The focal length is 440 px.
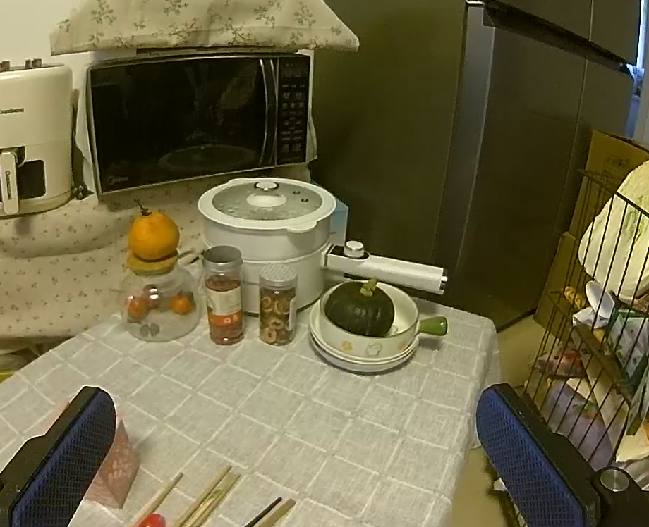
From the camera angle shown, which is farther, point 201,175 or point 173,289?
point 201,175

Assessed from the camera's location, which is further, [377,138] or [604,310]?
[377,138]

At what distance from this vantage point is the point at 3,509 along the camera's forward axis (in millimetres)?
55

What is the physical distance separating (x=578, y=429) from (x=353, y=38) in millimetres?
791

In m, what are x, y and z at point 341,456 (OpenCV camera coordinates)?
(0.024, 0.237, 0.497)

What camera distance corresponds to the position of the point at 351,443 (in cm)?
51.7

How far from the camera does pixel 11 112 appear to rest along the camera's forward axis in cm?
61.0

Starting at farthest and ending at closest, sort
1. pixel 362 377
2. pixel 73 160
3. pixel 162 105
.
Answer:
pixel 73 160 → pixel 162 105 → pixel 362 377

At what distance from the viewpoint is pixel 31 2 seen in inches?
27.44

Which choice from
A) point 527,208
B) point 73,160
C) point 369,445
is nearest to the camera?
point 369,445

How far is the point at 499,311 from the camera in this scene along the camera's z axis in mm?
1073

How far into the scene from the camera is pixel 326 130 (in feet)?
3.804

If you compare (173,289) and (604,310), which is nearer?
(604,310)

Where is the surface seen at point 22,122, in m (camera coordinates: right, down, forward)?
(-0.551, -0.263, 0.631)

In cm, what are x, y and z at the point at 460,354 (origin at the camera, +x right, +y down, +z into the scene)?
(22.3, 14.8, 67.8)

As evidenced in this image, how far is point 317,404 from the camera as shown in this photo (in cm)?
57.4

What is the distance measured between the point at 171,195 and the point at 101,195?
15.2cm

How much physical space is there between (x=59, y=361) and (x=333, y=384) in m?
0.429

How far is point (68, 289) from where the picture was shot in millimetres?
793

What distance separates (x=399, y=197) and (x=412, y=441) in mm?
593

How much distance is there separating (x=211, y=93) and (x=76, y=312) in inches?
20.57

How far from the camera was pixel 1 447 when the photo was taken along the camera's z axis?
41.8 cm

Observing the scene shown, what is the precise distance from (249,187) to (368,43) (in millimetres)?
477
